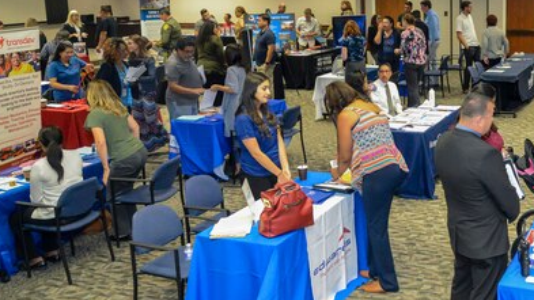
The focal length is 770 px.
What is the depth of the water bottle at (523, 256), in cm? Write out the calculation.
Edges: (523, 239), (524, 277)
True span ≈ 18.2 cm
Span in pixels = √((524 - 523)² + (277 - 239)²) = 38 px
Distance = focal length · true span / span in pixels = 770 · 18.2 / 38 = 368.8 cm
